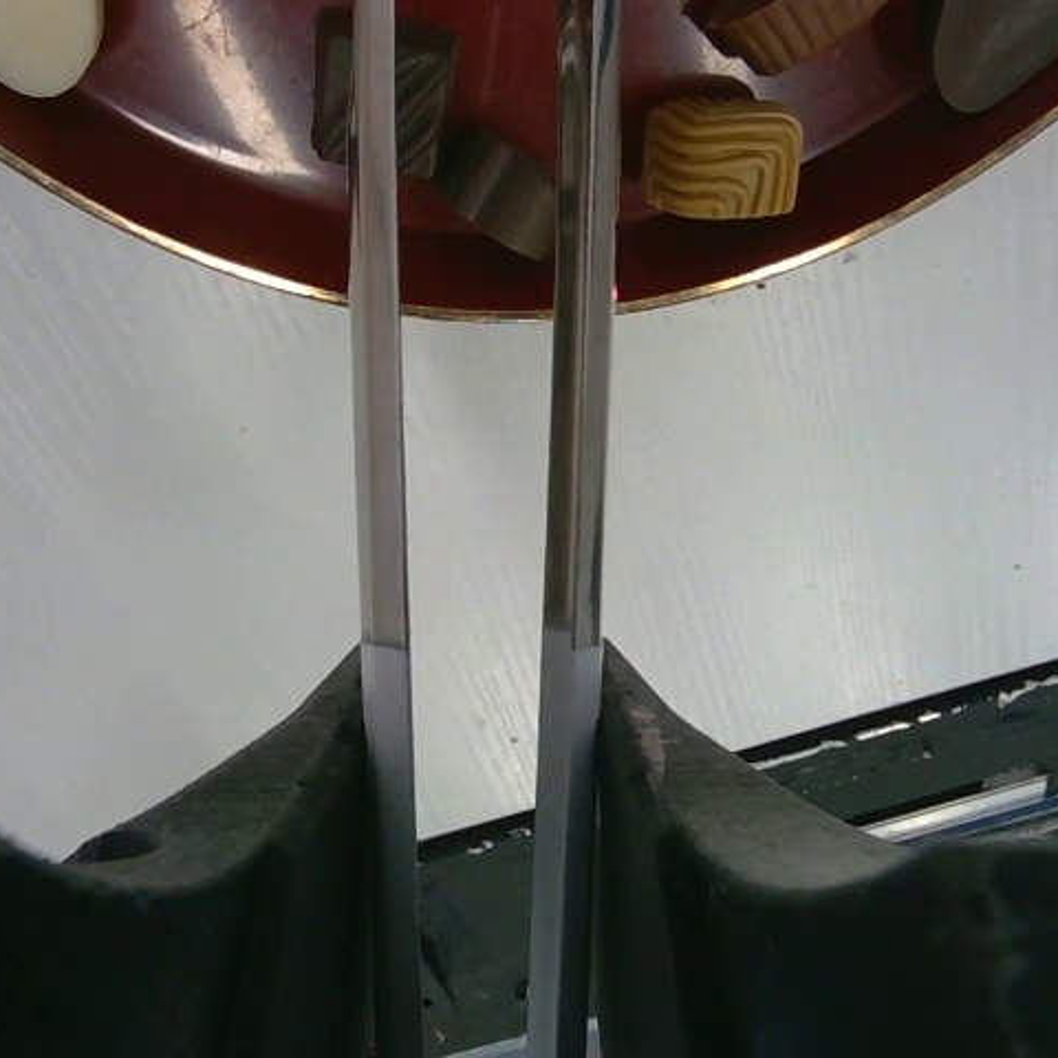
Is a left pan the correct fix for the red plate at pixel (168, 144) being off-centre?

yes

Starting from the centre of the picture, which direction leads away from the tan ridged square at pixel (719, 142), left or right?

left

